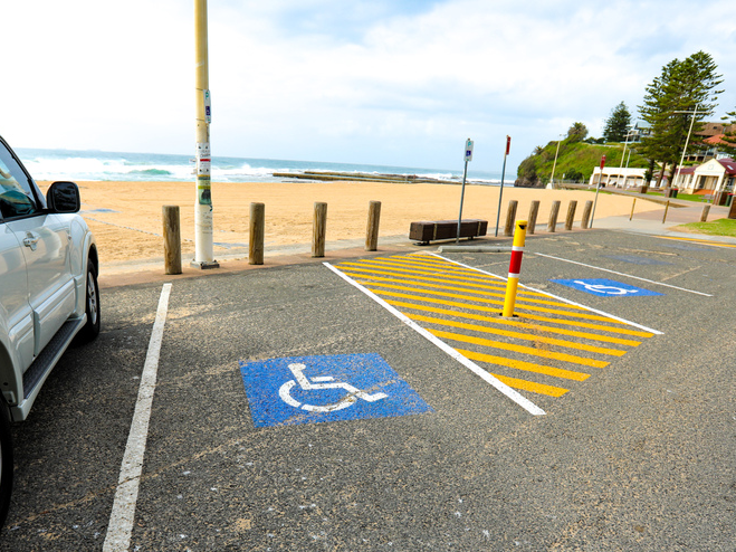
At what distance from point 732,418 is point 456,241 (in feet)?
32.8

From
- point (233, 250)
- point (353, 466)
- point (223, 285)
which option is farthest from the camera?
point (233, 250)

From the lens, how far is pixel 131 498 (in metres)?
2.61

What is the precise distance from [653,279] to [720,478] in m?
7.59

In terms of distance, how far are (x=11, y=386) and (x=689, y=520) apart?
11.9ft

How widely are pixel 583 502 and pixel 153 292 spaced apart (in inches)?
231

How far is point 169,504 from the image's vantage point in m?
2.60

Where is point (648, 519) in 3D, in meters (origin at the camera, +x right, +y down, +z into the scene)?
(1.47, 1.29, 2.89)

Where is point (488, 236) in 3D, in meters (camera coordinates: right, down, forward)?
(3.66, -1.23, 16.35)

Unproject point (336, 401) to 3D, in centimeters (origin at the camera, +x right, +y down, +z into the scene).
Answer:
(-25, 97, 394)

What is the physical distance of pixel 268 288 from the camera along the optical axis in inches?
294

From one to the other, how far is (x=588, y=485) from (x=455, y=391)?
4.33ft

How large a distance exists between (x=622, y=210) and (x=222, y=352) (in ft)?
115

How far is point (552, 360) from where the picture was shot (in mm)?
5234

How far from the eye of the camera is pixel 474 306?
712 cm

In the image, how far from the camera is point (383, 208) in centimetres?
2750

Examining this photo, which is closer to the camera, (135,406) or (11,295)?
(11,295)

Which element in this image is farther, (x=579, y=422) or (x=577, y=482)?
(x=579, y=422)

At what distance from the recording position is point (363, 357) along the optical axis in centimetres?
492

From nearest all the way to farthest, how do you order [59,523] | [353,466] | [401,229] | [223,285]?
[59,523] → [353,466] → [223,285] → [401,229]

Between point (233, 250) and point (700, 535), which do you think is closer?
point (700, 535)

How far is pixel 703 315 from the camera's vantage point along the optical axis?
7.51 meters

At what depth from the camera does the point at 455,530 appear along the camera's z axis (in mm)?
2640
